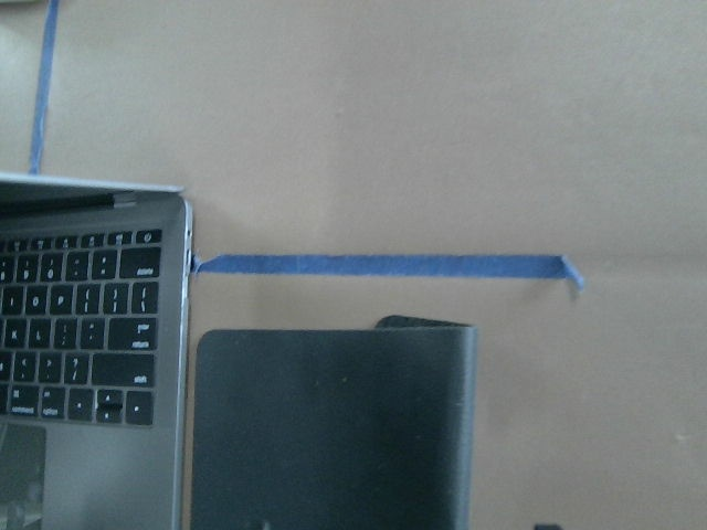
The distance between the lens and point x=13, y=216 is 307mm.
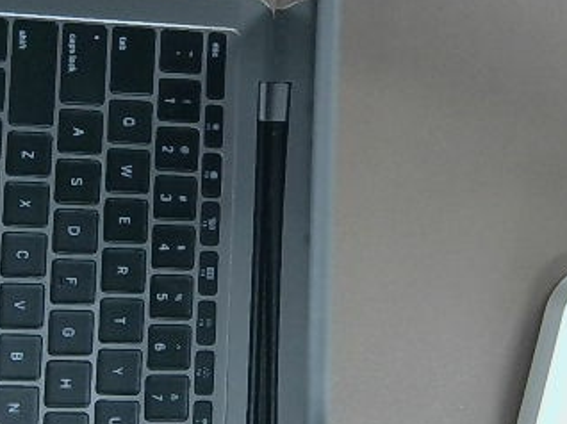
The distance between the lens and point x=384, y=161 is 375mm.
